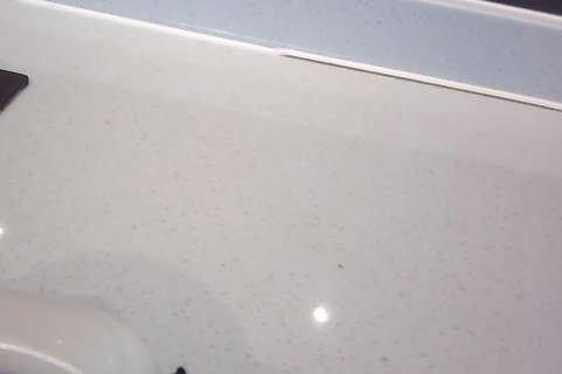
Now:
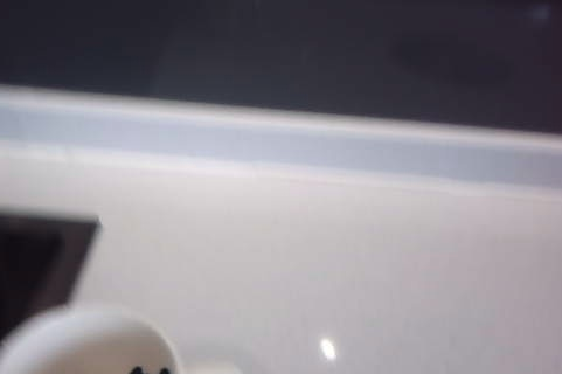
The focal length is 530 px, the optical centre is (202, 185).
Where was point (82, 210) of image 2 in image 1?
[3, 61]
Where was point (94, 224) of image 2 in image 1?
[15, 77]
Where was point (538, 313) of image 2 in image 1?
out of view
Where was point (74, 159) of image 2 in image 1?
[16, 0]
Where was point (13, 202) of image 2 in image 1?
out of view
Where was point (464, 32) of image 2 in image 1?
out of view
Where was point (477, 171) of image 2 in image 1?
out of view
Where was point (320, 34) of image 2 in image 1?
out of view
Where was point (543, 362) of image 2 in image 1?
out of view
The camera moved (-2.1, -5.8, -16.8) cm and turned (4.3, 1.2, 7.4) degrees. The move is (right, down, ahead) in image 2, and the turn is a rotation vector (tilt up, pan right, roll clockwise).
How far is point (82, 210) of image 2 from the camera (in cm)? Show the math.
Same point in image 1: (3, 61)
Lens distortion: small
Corrected for the turn = (3, 61) rotated by (-4.3, -1.2, -7.4) degrees = (-19, 128)
Shift in x = -19 - 82 = -101 px
Pixels from centre = -19 - 202 = -221 px
Depth = (focal length * move right - pixels from centre * move ahead) / shift = (530 * (-2.1) - (-221) * (-16.8)) / (-101) = (-1113 - 3712.8) / (-101) = -4825.8 / (-101) = 47.8 cm
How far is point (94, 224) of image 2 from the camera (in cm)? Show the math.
Same point in image 1: (15, 77)
Lens distortion: small
Corrected for the turn = (15, 77) rotated by (-4.3, -1.2, -7.4) degrees = (-5, 143)
Shift in x = -5 - 94 = -99 px
Pixels from centre = -5 - 202 = -207 px
Depth = (focal length * move right - pixels from centre * move ahead) / shift = (530 * (-2.1) - (-207) * (-16.8)) / (-99) = (-1113 - 3477.6) / (-99) = -4590.6 / (-99) = 46.4 cm
